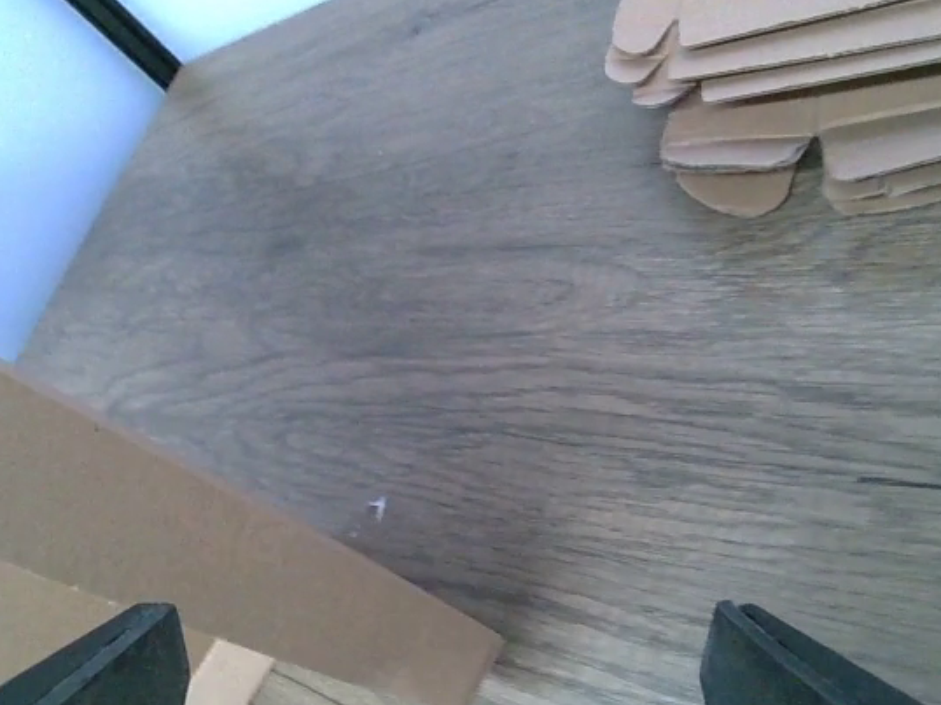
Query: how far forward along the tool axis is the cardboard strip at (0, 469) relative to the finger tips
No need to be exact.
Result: 0.03m.
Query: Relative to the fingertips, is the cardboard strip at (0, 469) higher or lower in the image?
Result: Higher.
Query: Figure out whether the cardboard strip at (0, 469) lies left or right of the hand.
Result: Left.
